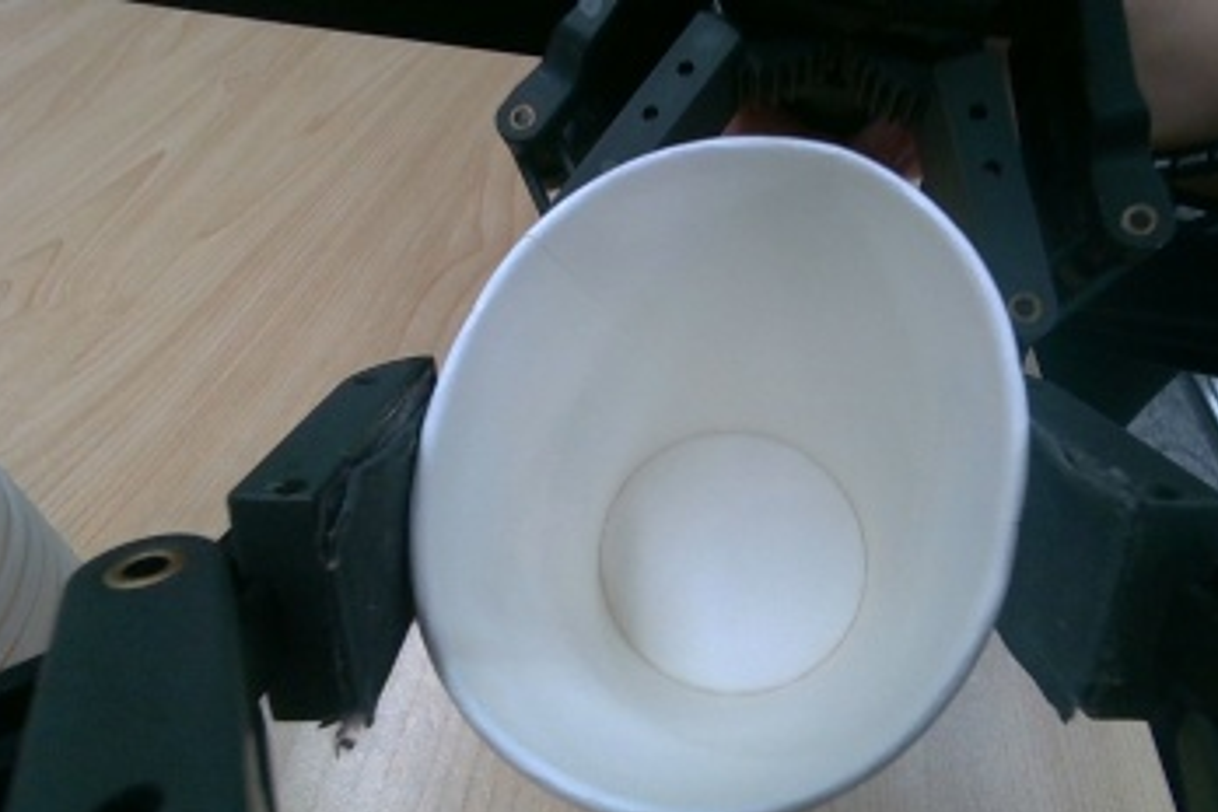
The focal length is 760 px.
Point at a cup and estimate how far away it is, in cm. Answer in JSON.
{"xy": [722, 453], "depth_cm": 11.2}
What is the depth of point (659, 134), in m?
0.130
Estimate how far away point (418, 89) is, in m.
0.409
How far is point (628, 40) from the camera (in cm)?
14.0
